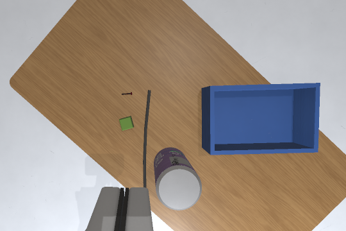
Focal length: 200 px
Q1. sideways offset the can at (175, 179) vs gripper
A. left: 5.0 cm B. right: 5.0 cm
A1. B.

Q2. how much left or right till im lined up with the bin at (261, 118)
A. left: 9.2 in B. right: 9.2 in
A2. B.

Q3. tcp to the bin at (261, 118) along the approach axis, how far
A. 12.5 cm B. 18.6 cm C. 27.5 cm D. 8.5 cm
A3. C.

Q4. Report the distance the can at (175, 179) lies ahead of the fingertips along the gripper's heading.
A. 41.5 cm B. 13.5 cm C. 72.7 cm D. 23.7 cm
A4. B.

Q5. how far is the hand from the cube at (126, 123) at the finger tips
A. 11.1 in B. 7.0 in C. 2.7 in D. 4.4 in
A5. A.

